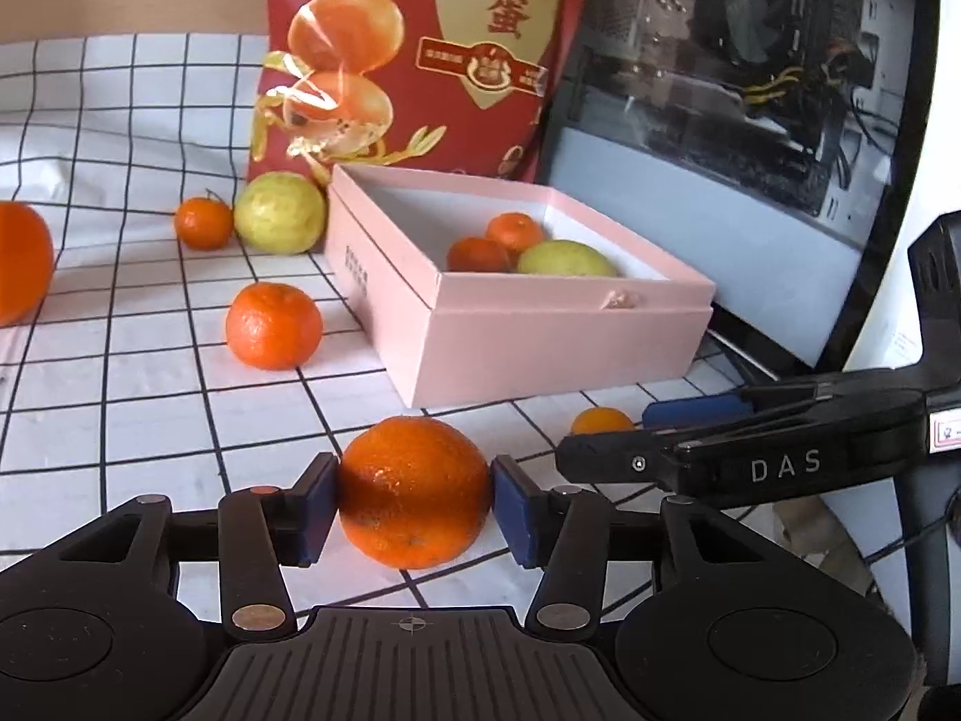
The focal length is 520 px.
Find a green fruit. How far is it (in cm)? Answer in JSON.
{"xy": [278, 224], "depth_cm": 33.8}
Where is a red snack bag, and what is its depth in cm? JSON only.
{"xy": [422, 25], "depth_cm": 34.3}
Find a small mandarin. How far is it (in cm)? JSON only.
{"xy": [203, 224], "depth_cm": 34.3}
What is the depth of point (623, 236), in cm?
35.8
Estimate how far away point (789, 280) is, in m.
0.273
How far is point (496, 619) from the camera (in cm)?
6.1
